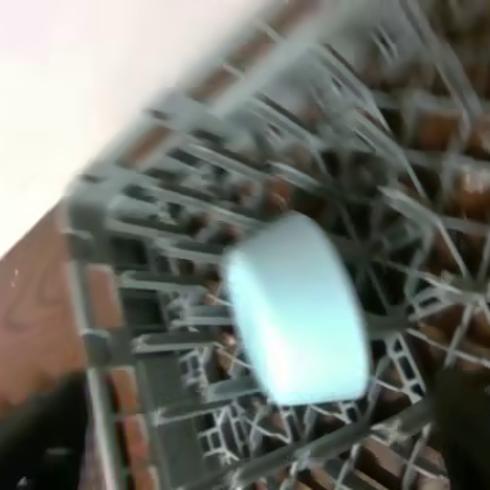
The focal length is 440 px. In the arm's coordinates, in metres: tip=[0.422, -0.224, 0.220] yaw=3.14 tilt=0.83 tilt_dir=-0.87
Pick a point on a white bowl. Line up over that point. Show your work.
White bowl: at (298, 313)
Going straight down, the gripper lands at: (468, 351)
Gap right in the image ~ -0.059 m
Gap up in the image ~ 0.022 m
Image right, in the arm's axes = (cos(yaw), sin(yaw)) = (cos(3.14), sin(3.14)) = (-1.000, 0.002)
Image up, in the arm's axes = (-sin(yaw), cos(yaw)) = (-0.002, -1.000)
Move = gap right * image right + gap up * image up = -0.059 * (-1.000, 0.002) + 0.022 * (-0.002, -1.000) = (0.059, -0.022) m
Target = tip + move = (0.422, -0.224) + (0.059, -0.022) = (0.481, -0.246) m
Length of the move = sqrt(0.059**2 + (-0.022)**2) = 0.063 m
Lined up before the move (within 0.02 m)? 0.063 >= 0.02, so no
